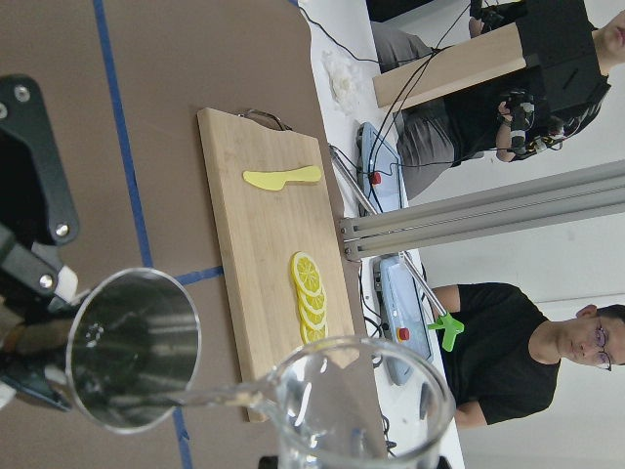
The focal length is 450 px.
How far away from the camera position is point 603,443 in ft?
7.49

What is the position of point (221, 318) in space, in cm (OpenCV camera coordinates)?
(-9.4, 8.6, 45.7)

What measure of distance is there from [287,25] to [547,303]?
216.1 centimetres

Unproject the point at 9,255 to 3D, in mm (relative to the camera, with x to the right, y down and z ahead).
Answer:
(-99, 7, 146)

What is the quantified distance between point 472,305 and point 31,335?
1.58 meters

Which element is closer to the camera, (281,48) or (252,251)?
(252,251)

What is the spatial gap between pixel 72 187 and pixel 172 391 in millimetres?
251

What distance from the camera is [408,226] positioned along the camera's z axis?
65.7cm

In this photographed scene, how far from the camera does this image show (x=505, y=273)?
7.945ft

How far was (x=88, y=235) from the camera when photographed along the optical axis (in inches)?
13.79

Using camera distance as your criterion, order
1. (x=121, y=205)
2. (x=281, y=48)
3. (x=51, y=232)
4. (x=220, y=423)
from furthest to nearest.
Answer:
(x=281, y=48), (x=220, y=423), (x=121, y=205), (x=51, y=232)

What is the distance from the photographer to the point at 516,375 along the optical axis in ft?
4.96

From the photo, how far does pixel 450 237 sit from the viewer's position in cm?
63.2

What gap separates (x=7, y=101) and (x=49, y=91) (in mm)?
239

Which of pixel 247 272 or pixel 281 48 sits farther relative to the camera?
pixel 281 48

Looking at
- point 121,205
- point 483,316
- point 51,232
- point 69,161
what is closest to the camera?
point 51,232

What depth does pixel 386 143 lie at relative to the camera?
122.6cm

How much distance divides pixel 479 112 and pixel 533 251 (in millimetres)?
1134

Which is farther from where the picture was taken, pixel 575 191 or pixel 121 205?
pixel 575 191

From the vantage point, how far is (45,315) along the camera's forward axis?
15.8 centimetres

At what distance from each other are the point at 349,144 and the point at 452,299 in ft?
2.58

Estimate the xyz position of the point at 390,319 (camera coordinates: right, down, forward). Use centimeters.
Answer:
(17.4, 19.8, 102.9)

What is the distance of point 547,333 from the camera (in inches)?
58.83
